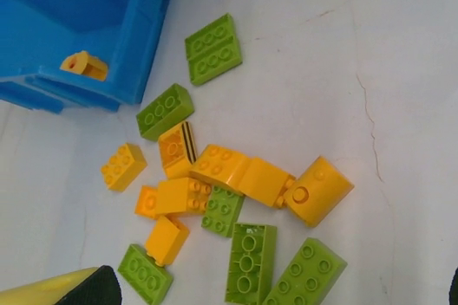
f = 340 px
**Question:** Scanning the picture right to left like Arabic text, which would you reach first, the yellow brick @ [124, 165] or the orange-yellow brick @ [220, 166]?
**Answer:** the orange-yellow brick

**Question:** If the camera rolled a full turn around its lens axis, which side of the image would the yellow brick @ [124, 165] be on, left or right?
**Answer:** left

**Question:** If the orange-yellow brick @ [220, 166] were slid left in the camera's view with the gripper held still, would the two get closer?
**Answer:** no

